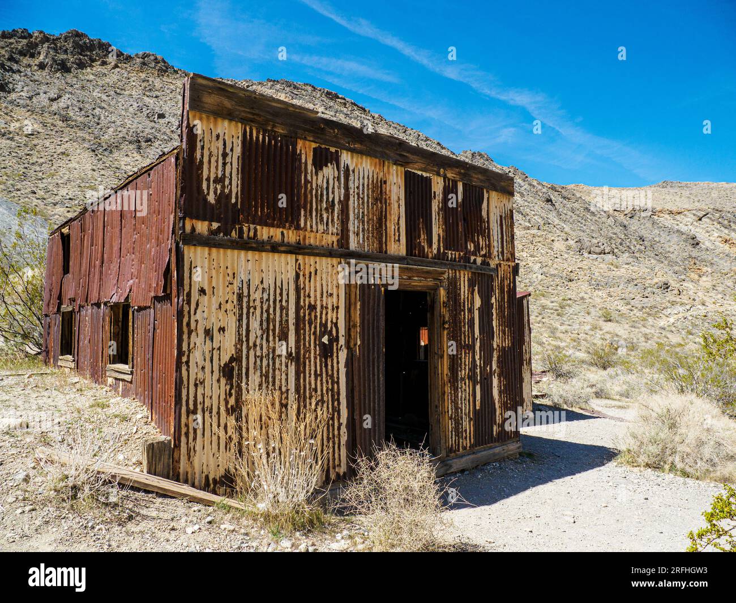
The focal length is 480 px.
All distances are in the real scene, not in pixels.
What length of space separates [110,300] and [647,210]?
63742 millimetres

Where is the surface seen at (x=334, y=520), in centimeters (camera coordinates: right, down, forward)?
(-39, 253, 559)

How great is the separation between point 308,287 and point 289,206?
43.4 inches

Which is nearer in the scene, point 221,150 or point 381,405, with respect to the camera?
point 221,150

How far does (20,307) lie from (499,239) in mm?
14939

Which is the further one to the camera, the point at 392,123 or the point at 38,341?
the point at 392,123

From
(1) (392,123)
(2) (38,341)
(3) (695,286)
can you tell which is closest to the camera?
(2) (38,341)

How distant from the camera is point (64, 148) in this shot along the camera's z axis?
31781 millimetres

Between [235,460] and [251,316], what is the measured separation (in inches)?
66.5

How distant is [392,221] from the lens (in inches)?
300

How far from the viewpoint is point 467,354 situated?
851 centimetres

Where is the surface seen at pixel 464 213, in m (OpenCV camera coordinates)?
(1.76, -1.60, 8.83)

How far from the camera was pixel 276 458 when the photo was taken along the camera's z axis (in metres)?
5.45

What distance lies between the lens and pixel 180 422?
5.30m

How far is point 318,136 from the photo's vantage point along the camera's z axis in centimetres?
681

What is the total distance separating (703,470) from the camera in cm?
830

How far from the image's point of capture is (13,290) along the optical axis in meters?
14.7

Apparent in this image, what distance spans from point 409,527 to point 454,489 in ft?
6.06

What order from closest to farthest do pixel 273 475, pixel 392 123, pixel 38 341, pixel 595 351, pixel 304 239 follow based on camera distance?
pixel 273 475 < pixel 304 239 < pixel 38 341 < pixel 595 351 < pixel 392 123

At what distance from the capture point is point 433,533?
16.9 ft

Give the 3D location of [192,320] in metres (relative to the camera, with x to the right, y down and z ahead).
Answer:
(-1.99, 0.21, 5.48)

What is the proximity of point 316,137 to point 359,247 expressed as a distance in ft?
5.47

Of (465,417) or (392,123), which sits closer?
(465,417)
